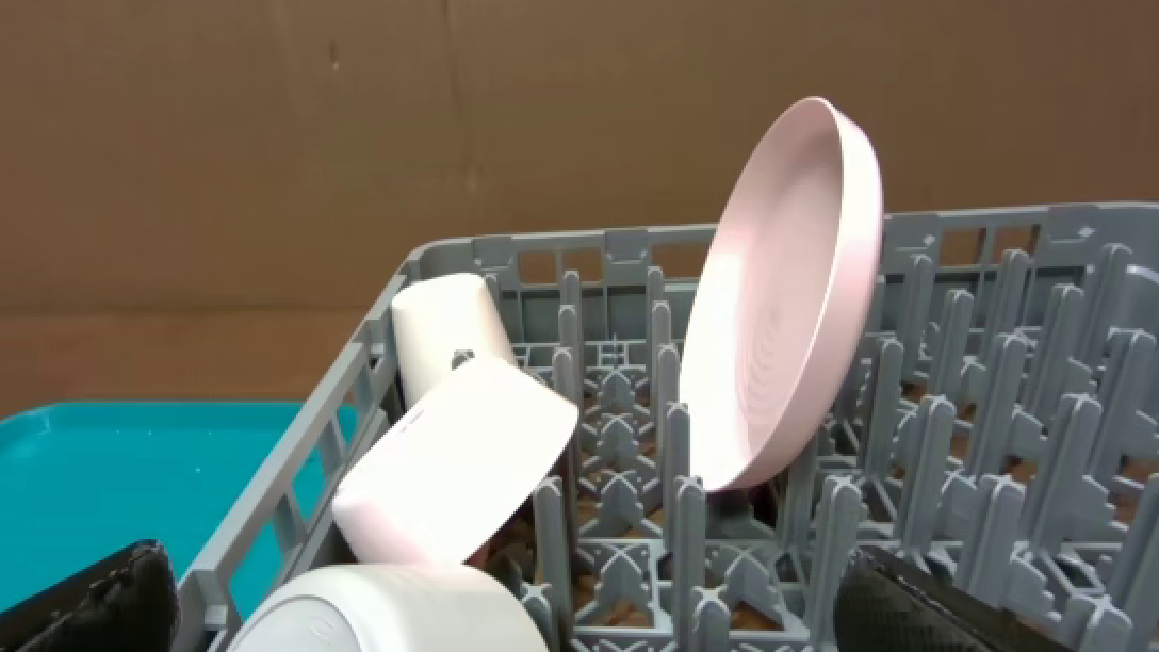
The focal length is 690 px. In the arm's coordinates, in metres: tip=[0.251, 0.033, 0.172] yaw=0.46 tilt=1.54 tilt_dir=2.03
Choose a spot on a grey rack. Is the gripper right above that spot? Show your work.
Grey rack: at (1047, 465)
Going straight down, the gripper lands: below the image
Offset right in the image ~ 0.214 m
Offset up in the image ~ 0.161 m
Image right, in the arm's axes = (cos(yaw), sin(yaw)) = (cos(0.46), sin(0.46)) = (0.896, 0.444)
Image up, in the arm's axes = (-sin(yaw), cos(yaw)) = (-0.444, 0.896)
Move = offset right * image right + offset up * image up = 0.214 * (0.896, 0.444) + 0.161 * (-0.444, 0.896) = (0.120, 0.239) m
Target = tip + move = (0.251, 0.033) + (0.120, 0.239) = (0.371, 0.272) m
Length of the move = sqrt(0.120**2 + 0.239**2) = 0.267 m
Lined up (within 0.02 m)? 0.267 >= 0.02, so no
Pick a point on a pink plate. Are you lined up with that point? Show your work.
Pink plate: at (791, 267)
Going straight down, the gripper lands: below the image
Offset right in the image ~ 0.137 m
Offset up in the image ~ 0.251 m
Image right, in the arm's axes = (cos(yaw), sin(yaw)) = (cos(0.46), sin(0.46)) = (0.896, 0.444)
Image up, in the arm's axes = (-sin(yaw), cos(yaw)) = (-0.444, 0.896)
Move = offset right * image right + offset up * image up = 0.137 * (0.896, 0.444) + 0.251 * (-0.444, 0.896) = (0.011, 0.286) m
Target = tip + move = (0.251, 0.033) + (0.011, 0.286) = (0.262, 0.319) m
Length of the move = sqrt(0.011**2 + 0.286**2) = 0.286 m
Lined up (within 0.02 m)? 0.286 >= 0.02, so no
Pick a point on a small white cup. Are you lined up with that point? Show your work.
Small white cup: at (446, 316)
Going straight down, the gripper lands: below the image
Offset right in the image ~ -0.041 m
Offset up in the image ~ 0.276 m
Image right, in the arm's axes = (cos(yaw), sin(yaw)) = (cos(0.46), sin(0.46)) = (0.896, 0.444)
Image up, in the arm's axes = (-sin(yaw), cos(yaw)) = (-0.444, 0.896)
Move = offset right * image right + offset up * image up = -0.041 * (0.896, 0.444) + 0.276 * (-0.444, 0.896) = (-0.159, 0.229) m
Target = tip + move = (0.251, 0.033) + (-0.159, 0.229) = (0.092, 0.262) m
Length of the move = sqrt((-0.159)**2 + 0.229**2) = 0.279 m
Lined up (within 0.02 m)? 0.279 >= 0.02, so no
